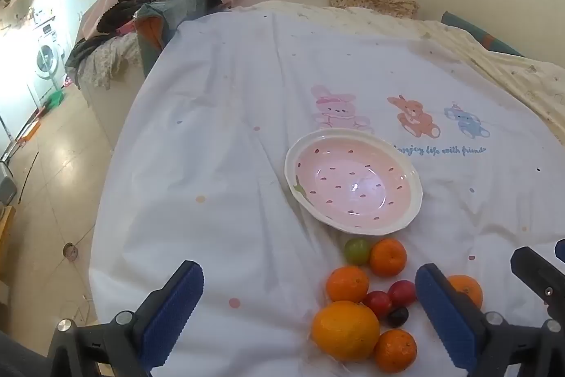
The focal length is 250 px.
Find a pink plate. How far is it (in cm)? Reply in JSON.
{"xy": [409, 216], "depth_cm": 30.6}
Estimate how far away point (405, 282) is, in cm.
25.0
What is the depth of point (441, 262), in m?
0.283
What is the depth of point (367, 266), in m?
0.276
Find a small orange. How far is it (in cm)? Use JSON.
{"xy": [395, 351], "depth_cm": 17.8}
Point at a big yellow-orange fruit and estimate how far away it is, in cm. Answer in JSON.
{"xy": [345, 331], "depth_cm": 18.0}
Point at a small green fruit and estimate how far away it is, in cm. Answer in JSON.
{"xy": [357, 251], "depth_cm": 26.9}
